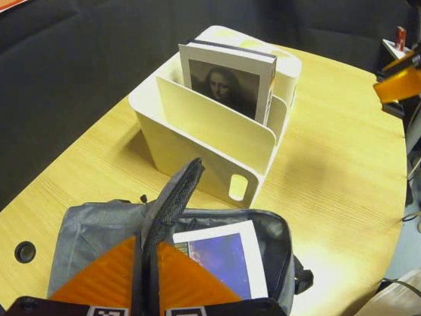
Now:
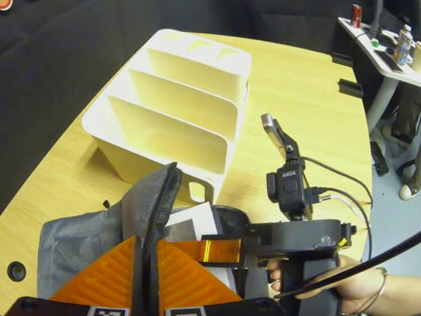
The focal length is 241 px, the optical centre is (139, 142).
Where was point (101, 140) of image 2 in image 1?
[148, 121]
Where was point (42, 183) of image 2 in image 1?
[72, 164]
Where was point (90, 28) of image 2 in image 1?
[144, 16]
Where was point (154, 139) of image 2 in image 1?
[198, 131]
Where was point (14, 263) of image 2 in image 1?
[24, 243]
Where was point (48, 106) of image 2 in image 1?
[92, 87]
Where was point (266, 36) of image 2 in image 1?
[313, 49]
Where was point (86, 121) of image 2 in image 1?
[134, 102]
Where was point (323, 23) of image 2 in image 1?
[368, 43]
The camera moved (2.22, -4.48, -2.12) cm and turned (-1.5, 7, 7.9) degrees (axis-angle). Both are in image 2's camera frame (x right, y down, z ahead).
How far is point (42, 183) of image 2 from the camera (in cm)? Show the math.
Match in image 1: (72, 164)
Lens distortion: too large to triangulate
Depth ≈ 56.6 cm
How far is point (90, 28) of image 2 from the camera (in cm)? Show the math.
Match in image 1: (144, 16)
Lens distortion: too large to triangulate
Depth ≈ 56.2 cm
